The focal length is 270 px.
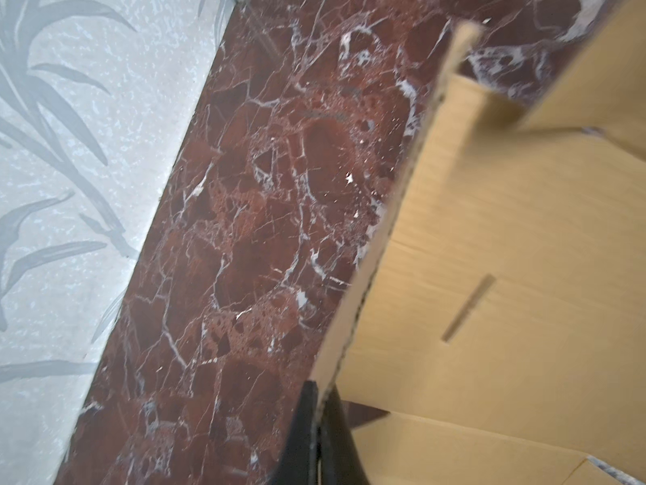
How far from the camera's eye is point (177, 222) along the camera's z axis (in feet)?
1.608

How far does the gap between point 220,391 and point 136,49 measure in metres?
0.579

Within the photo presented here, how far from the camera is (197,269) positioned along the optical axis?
435 millimetres

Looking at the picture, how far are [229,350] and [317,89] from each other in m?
0.386

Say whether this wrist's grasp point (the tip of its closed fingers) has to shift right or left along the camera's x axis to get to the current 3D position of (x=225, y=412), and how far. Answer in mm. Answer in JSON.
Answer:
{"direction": "left", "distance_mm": 121}

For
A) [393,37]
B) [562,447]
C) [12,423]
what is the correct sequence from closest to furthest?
[562,447] → [393,37] → [12,423]

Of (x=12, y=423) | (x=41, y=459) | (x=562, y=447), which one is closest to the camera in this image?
(x=562, y=447)

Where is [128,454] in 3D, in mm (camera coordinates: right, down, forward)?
(-281, 285, 392)

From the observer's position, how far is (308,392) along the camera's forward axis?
0.279 feet

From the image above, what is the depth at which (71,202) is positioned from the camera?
45.0 centimetres

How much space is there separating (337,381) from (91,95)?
1.914ft

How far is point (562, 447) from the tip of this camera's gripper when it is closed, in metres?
0.205

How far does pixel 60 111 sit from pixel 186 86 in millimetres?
234

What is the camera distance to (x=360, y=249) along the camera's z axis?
0.323 meters

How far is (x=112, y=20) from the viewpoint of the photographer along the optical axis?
1.537ft

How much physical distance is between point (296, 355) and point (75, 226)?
0.439 meters

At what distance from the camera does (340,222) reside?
34.6 cm

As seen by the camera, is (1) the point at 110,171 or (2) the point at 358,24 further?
(1) the point at 110,171

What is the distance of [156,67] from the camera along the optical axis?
1.758 feet

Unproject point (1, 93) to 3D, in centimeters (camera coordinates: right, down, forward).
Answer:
(-44.6, -19.3, 37.4)

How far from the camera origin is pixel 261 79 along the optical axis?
50.1cm

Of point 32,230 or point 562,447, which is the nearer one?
point 562,447

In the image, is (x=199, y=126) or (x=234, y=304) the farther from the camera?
(x=199, y=126)

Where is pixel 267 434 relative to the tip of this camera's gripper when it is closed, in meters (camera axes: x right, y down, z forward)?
(-0.062, 0.153, 0.216)

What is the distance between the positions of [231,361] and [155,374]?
0.148 meters

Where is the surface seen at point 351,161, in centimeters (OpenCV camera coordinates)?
(3.7, -10.1, 36.4)

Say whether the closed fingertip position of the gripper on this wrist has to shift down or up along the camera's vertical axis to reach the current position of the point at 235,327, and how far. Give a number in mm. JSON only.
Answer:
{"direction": "down", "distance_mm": 58}
